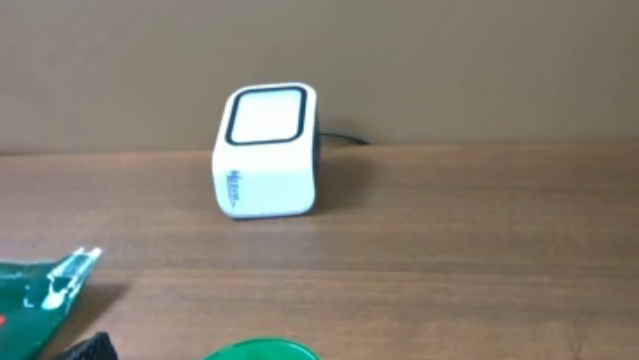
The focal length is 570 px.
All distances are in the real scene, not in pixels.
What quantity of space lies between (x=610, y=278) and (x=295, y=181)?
266 millimetres

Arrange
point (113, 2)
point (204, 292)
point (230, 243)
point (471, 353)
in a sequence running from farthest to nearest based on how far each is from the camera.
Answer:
point (113, 2), point (230, 243), point (204, 292), point (471, 353)

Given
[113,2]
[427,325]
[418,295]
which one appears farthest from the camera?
[113,2]

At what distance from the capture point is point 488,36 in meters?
0.560

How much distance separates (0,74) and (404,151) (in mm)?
481

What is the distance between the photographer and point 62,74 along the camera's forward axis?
693 millimetres

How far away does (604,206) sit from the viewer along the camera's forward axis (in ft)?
1.526

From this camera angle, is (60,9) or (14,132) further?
(14,132)

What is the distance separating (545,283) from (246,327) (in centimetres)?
21.0

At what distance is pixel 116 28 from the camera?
0.649 m

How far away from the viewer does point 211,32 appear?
2.056 ft

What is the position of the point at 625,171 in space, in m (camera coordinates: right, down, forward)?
(0.295, -0.008, 0.516)

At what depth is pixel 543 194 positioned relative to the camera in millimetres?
500

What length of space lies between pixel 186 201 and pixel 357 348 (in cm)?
27.8

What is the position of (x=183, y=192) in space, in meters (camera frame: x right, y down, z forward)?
(-0.134, 0.012, 0.598)

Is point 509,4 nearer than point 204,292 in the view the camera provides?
No

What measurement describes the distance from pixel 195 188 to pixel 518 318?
0.359 metres

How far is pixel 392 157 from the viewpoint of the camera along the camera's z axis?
61.1 cm

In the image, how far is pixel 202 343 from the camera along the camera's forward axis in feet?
1.281

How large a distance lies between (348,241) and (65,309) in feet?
0.685

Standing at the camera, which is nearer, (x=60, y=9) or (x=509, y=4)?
(x=509, y=4)

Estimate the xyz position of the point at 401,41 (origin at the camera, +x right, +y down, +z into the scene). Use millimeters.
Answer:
(86, -145, 584)

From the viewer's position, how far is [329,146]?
0.656 meters
